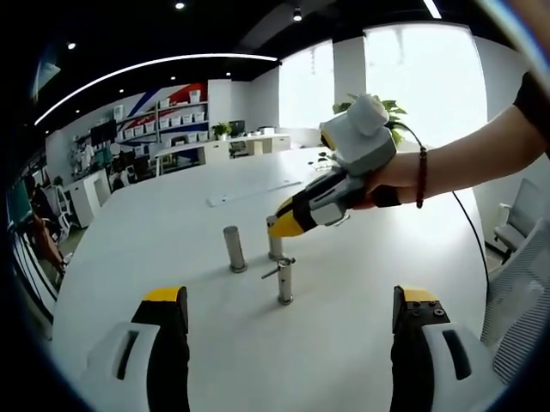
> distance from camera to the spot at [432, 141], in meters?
About 1.543 m from the camera.
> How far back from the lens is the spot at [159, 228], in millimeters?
Estimated at 327 mm.
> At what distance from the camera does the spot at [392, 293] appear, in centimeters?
The depth is 18.5 cm.
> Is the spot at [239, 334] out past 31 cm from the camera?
nope
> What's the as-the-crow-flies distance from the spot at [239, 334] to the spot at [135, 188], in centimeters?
About 82.8 cm.
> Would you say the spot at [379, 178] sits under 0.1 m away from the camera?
nope
